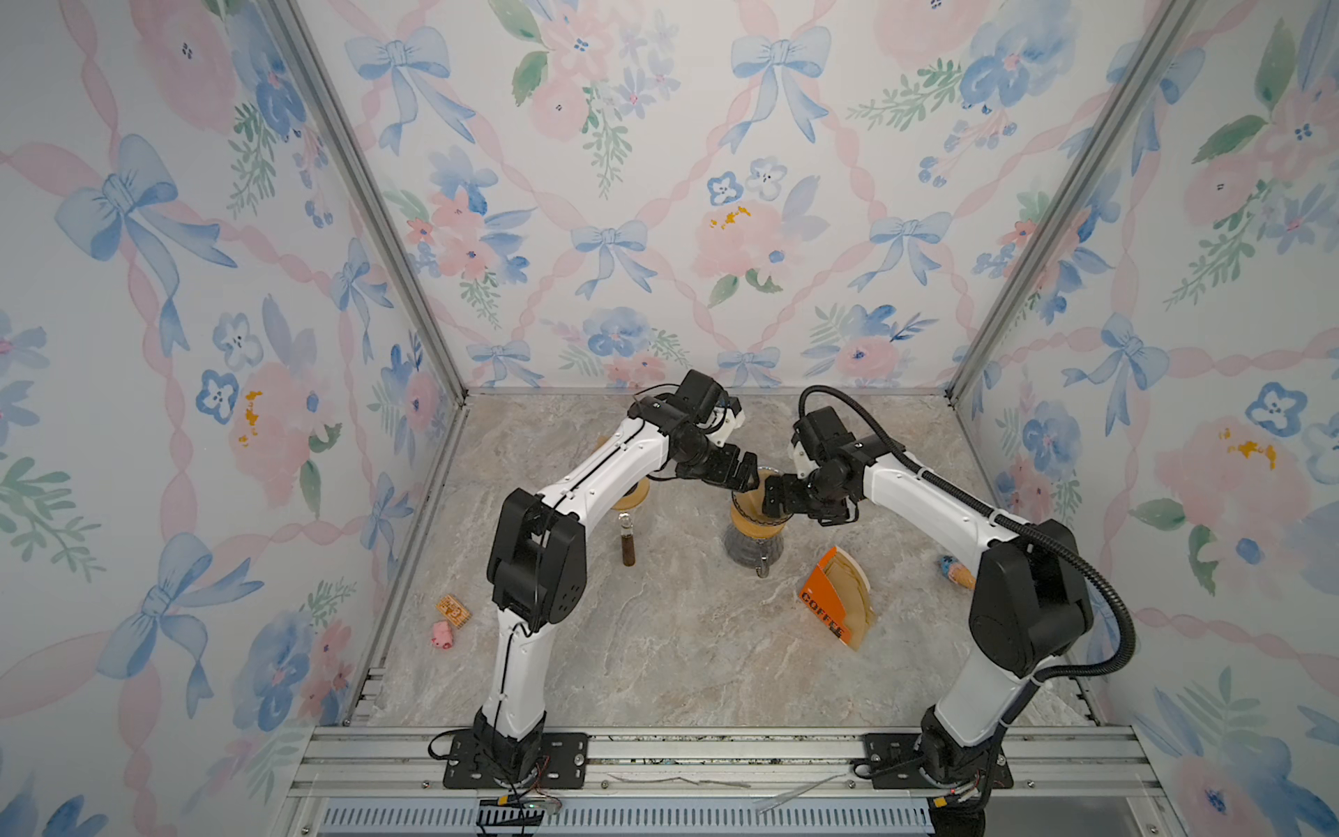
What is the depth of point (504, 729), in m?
0.64
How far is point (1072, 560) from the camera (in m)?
0.49
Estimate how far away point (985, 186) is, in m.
0.92
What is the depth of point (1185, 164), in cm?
71.0
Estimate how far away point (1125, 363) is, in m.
0.81
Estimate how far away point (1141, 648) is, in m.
0.78
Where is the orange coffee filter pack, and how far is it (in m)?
(839, 594), 0.865 m
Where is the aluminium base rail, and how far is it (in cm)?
(768, 772), 75.2 cm
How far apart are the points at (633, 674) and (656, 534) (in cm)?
25.9
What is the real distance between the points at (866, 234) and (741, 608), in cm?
73.6
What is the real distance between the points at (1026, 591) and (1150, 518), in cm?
46.9
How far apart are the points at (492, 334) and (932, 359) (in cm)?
101.8
